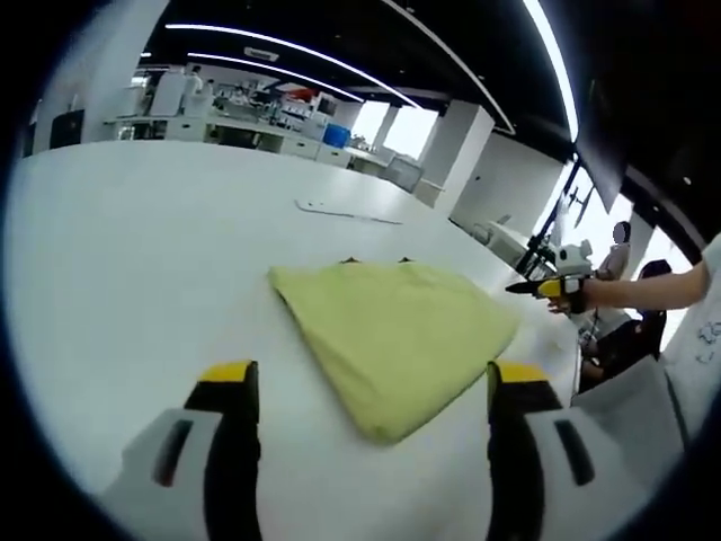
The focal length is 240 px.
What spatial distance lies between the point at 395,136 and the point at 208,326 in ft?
21.999

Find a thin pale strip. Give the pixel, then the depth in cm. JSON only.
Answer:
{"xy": [344, 212], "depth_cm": 52.3}

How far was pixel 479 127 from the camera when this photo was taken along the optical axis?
149.68 inches

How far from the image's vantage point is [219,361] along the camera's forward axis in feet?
0.461

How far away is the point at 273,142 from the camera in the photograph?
2.173m

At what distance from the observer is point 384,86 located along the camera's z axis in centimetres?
456.7

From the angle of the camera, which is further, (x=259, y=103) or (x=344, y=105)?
(x=344, y=105)

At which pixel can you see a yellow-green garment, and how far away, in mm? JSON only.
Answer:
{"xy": [393, 331], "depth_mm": 248}

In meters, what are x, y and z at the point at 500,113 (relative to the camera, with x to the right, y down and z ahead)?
(2.490, -2.879, 3.361)

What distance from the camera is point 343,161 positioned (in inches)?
96.57

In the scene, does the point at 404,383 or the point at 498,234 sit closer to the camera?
the point at 404,383

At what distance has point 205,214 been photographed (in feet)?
0.952

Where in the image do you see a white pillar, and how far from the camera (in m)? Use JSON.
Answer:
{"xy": [455, 152], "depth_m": 3.978}

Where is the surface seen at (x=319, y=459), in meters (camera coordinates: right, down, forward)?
(-0.033, 0.126, 0.112)

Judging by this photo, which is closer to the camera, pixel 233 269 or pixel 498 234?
pixel 233 269

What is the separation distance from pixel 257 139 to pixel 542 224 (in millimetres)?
5266

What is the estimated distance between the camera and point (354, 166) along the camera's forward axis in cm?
336.7

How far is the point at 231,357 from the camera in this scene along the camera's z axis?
0.487 feet

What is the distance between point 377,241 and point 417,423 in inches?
13.56

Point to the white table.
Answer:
(135, 259)

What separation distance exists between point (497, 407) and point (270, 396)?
14.3 cm
